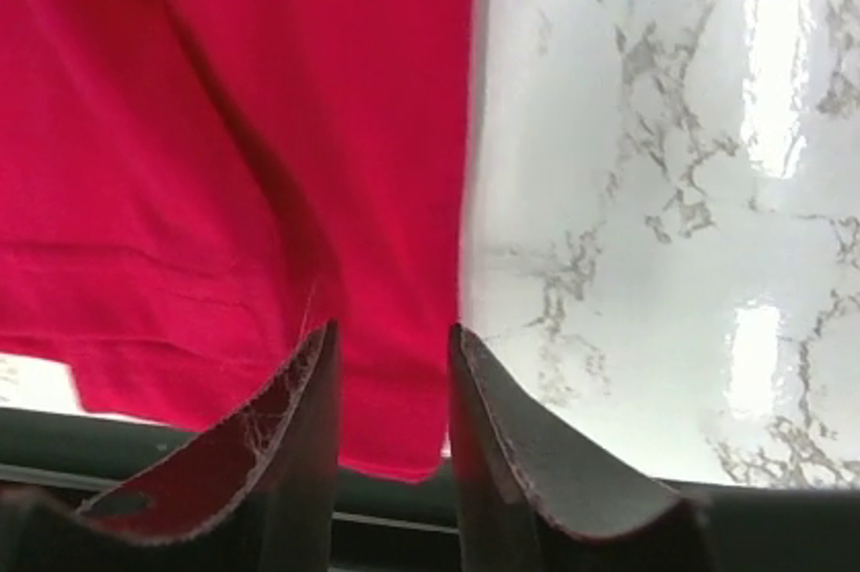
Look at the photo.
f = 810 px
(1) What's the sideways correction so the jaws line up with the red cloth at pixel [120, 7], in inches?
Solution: Left 2.3 inches
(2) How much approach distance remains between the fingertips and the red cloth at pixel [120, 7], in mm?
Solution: Approx. 70 millimeters
